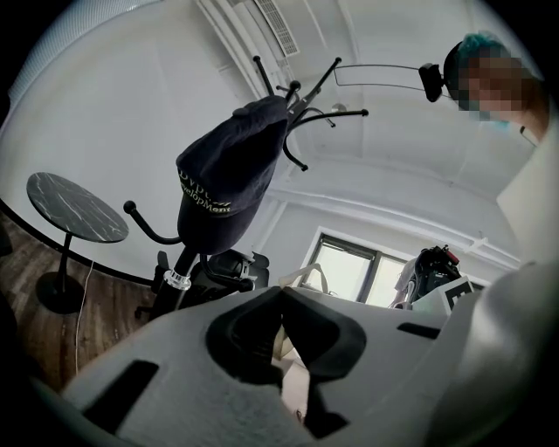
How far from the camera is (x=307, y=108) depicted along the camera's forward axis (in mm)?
343

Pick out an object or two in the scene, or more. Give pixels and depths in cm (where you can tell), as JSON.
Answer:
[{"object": "baseball cap", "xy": [231, 175], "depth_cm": 12.8}, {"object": "handle", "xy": [307, 278]}, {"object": "rack", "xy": [297, 97]}]

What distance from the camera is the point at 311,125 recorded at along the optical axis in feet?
6.593

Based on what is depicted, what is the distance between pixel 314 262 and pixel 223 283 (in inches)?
76.57

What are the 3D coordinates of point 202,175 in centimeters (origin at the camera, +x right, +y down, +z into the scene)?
(-6.9, -4.2, 10.3)

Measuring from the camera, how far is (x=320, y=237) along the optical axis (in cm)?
202.5

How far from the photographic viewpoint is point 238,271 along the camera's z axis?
76.4cm

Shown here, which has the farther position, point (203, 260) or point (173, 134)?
point (173, 134)

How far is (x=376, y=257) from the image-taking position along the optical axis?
62.01 inches

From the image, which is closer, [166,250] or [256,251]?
[166,250]

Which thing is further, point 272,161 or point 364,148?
point 364,148

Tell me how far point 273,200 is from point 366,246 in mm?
1581

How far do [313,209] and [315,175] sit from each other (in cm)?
65.6

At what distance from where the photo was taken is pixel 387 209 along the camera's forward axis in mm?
1172

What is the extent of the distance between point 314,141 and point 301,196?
1367mm

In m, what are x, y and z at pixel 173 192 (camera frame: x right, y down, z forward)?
(-1.106, -0.317, 1.133)

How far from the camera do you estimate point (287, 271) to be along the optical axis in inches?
70.18

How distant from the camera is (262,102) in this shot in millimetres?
125
